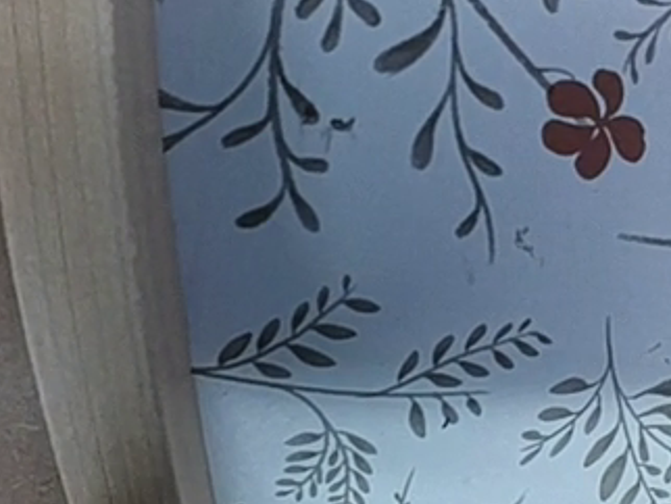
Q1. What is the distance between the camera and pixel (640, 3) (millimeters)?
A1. roughly 106 millimeters

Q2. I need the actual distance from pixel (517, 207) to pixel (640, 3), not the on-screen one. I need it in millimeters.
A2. roughly 41 millimeters

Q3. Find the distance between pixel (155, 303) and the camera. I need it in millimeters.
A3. roughly 97 millimeters

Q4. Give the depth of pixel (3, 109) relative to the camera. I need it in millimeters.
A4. roughly 82 millimeters

